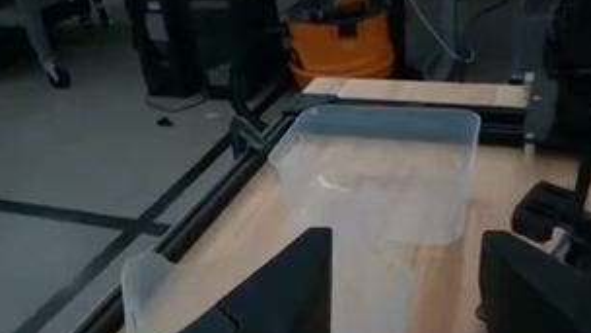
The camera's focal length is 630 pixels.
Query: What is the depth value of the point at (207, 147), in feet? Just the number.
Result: 9.1
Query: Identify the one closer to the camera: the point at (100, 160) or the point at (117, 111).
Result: point at (100, 160)
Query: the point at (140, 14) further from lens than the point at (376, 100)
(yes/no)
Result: yes
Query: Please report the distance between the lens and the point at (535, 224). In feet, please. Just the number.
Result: 1.5
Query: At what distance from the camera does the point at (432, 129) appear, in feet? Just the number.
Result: 2.5
